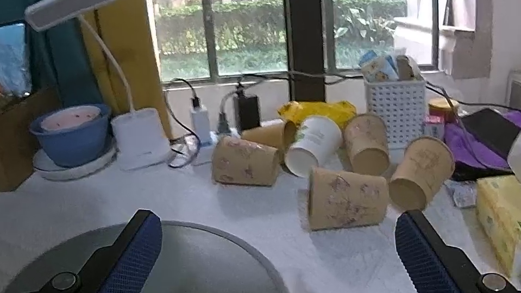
Question: In the picture, is moving to the white basket at [395, 100] from the centre a move towards or away from the right edge?
Answer: Towards.

Question: If one arm comes in from the left edge of the photo and another from the right, which arm is farther from the white basket at [395, 100], right or left?
Answer: Left.

